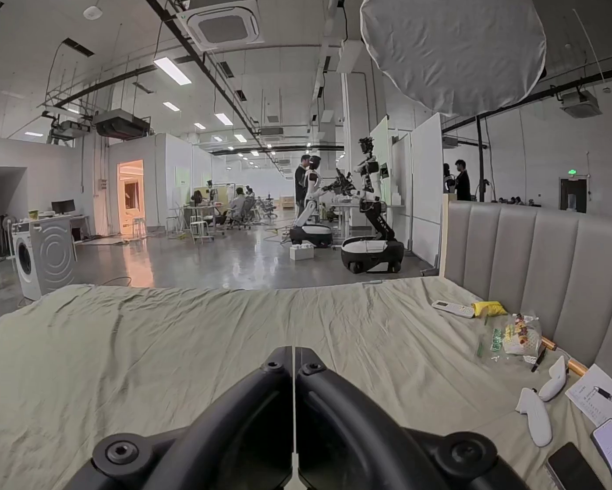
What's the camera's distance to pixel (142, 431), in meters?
0.28
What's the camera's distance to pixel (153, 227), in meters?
6.33
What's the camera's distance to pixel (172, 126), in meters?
6.59
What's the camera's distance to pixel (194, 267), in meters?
3.28
